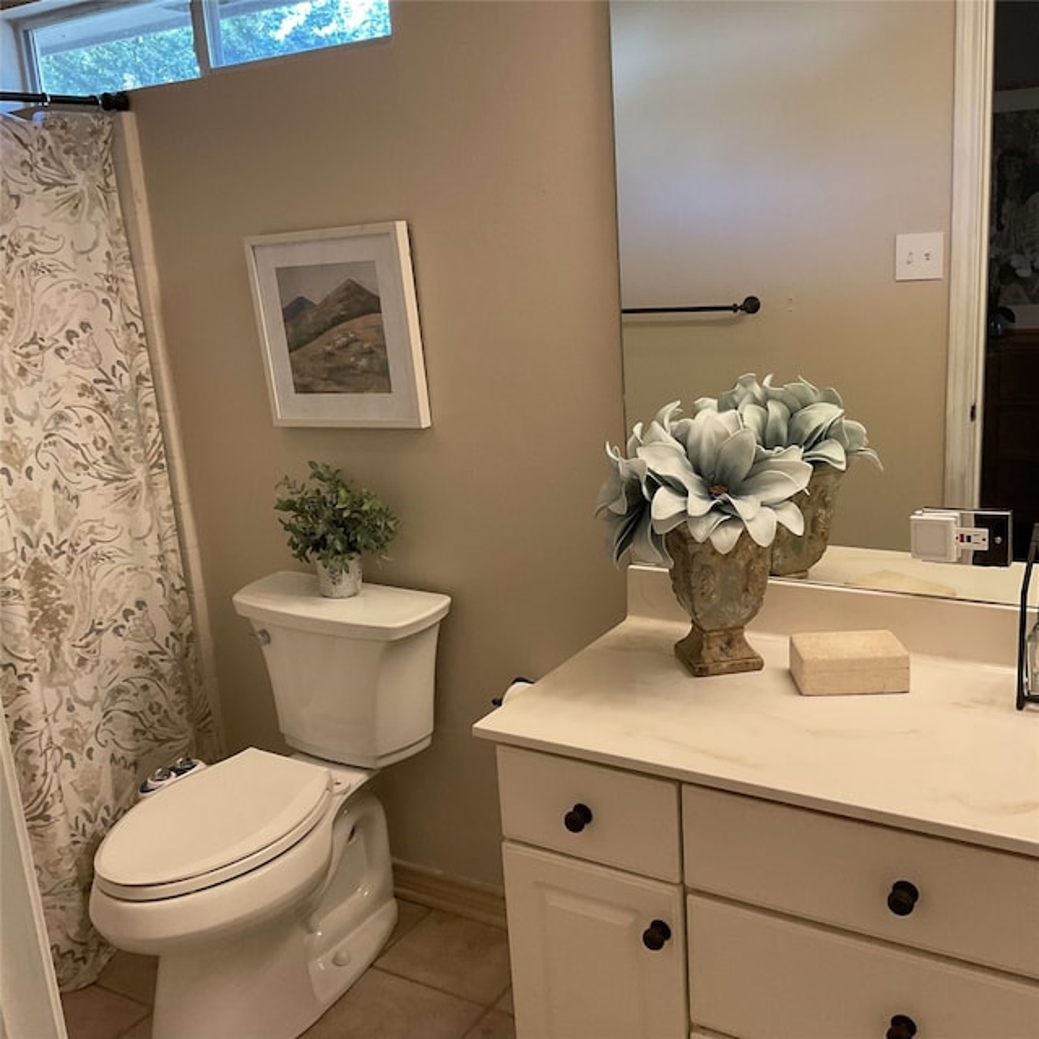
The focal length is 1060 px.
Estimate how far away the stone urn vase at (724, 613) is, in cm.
154.1
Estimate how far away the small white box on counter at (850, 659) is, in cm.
147.5
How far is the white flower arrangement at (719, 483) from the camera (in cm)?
147.0
